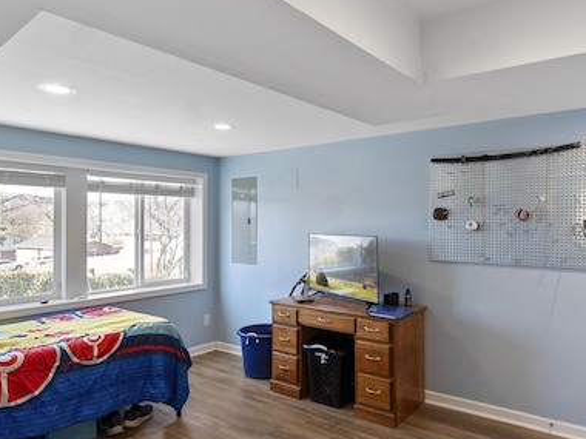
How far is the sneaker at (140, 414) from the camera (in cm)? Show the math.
Edge pixels: (122, 414), (153, 414)
Physical size across the view ≈ 22.1 cm
Size in the image = 153 - 122 = 31 px
Focal length ≈ 440 px
Depth = focal length * physical size / size in the image = 440 * 22.1 / 31 = 313.7 cm
